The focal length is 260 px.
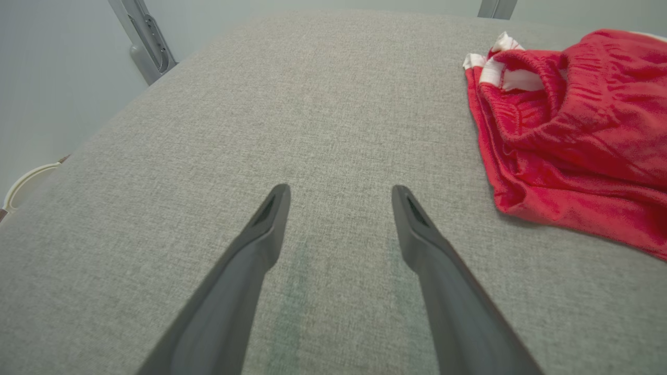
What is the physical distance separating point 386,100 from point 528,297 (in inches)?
5.92

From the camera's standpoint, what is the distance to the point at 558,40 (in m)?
0.257

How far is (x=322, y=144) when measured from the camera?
173mm

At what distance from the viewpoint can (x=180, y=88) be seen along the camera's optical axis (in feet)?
0.802

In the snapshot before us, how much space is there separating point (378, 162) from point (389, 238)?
0.050 m

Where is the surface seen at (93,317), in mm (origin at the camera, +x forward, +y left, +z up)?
(118, 118, -70)

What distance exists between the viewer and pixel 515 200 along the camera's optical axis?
13.0 centimetres

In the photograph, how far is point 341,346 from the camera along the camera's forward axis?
4.24 inches

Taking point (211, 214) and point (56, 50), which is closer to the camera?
point (211, 214)

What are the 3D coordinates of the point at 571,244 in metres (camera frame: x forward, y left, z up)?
(0.123, -0.119, -0.034)

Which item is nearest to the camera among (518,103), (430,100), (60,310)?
(60,310)

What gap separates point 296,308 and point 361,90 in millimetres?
165

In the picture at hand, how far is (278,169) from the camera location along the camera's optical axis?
16.3 cm

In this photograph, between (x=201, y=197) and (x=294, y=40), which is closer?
(x=201, y=197)

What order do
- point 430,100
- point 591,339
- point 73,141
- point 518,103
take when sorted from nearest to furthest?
point 591,339 → point 518,103 → point 430,100 → point 73,141

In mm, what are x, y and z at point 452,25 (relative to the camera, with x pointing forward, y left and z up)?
(291, -136, 174)

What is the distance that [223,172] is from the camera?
16.5 cm

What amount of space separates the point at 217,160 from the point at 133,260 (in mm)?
74

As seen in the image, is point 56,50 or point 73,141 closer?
point 56,50

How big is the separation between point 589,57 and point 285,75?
21.0cm

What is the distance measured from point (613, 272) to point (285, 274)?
157 millimetres

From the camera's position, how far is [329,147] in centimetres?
17.1

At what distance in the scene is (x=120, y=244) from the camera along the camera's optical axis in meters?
0.140
